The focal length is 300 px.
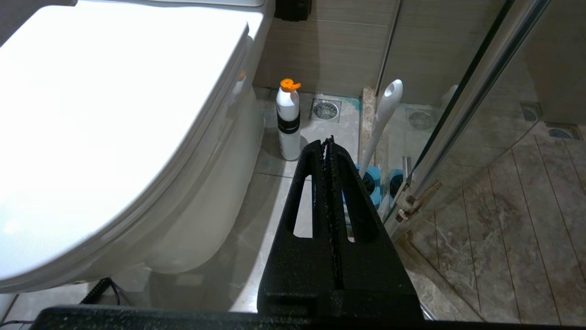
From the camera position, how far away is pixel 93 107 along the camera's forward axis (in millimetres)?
377

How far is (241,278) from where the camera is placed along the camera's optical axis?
656mm

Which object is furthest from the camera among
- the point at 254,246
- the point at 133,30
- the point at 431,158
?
the point at 254,246

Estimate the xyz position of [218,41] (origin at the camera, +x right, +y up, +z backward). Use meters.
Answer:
(-0.116, 0.189, -0.448)

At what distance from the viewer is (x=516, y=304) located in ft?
1.816

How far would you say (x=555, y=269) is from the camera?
0.570 meters

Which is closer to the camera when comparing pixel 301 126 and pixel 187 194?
pixel 187 194

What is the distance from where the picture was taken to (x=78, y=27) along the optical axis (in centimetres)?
47.7

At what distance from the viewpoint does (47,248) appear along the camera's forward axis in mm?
277

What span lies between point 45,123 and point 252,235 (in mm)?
461

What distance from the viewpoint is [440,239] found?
62.9cm

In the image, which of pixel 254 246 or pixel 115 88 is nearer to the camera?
pixel 115 88

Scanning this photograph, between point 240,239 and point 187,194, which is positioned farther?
point 240,239

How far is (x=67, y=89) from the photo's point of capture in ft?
1.298

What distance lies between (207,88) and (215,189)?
24.6cm

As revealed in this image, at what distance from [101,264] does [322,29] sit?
72.2cm

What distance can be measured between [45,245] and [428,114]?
0.433m

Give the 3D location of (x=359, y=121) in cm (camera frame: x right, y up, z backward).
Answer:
(19.4, 13.3, -88.6)

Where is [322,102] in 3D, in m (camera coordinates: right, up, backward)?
(0.088, 0.197, -0.932)

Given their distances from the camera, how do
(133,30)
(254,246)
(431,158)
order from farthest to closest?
(254,246) > (133,30) > (431,158)

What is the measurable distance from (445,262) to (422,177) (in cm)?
36.0

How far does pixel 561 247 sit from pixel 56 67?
945 millimetres

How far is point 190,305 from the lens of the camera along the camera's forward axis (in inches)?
25.03
